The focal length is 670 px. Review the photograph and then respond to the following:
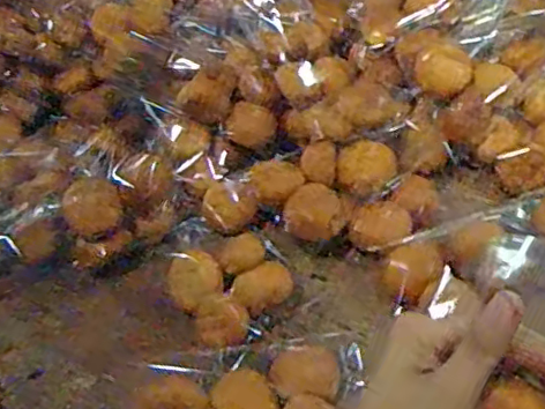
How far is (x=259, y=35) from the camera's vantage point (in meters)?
0.672

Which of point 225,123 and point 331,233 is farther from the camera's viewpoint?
point 225,123

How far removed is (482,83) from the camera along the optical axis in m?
0.641

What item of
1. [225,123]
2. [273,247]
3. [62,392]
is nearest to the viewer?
[62,392]

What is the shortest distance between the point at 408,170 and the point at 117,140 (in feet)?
0.933

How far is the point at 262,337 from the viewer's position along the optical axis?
1.692 feet

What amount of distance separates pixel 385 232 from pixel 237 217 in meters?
0.129

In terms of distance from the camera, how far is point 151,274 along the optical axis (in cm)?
57.6

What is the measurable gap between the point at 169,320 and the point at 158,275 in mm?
47

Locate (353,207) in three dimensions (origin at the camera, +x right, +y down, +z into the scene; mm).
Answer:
(69, 2, 590)

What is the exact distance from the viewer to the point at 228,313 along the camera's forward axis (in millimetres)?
526

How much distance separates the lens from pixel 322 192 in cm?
58.7

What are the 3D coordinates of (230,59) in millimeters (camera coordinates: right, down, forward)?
(-43, -145, 660)

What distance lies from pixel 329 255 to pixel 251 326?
103mm

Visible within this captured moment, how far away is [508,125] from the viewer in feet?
2.133

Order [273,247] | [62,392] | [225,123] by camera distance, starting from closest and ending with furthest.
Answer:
[62,392], [273,247], [225,123]

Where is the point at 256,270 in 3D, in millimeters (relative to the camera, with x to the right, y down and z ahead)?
(-14, 54, 553)

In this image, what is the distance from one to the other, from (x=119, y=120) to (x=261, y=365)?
30.6 cm

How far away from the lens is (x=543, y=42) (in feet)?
2.335

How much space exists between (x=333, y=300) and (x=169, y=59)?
1.033ft

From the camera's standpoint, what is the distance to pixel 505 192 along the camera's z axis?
24.32 inches

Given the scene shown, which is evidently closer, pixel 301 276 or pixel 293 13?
pixel 301 276

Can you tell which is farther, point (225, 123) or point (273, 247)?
point (225, 123)
